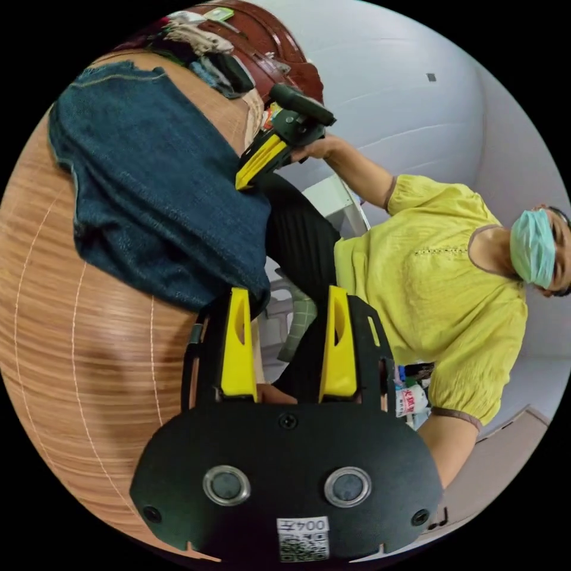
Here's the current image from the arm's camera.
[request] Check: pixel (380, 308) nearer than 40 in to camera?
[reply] Yes.
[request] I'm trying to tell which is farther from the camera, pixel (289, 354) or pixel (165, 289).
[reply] Pixel (289, 354).
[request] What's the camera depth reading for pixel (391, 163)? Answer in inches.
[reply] ~57.6 in.
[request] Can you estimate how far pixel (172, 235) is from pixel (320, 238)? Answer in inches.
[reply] ~17.3 in.
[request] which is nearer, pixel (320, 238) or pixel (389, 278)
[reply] Pixel (389, 278).
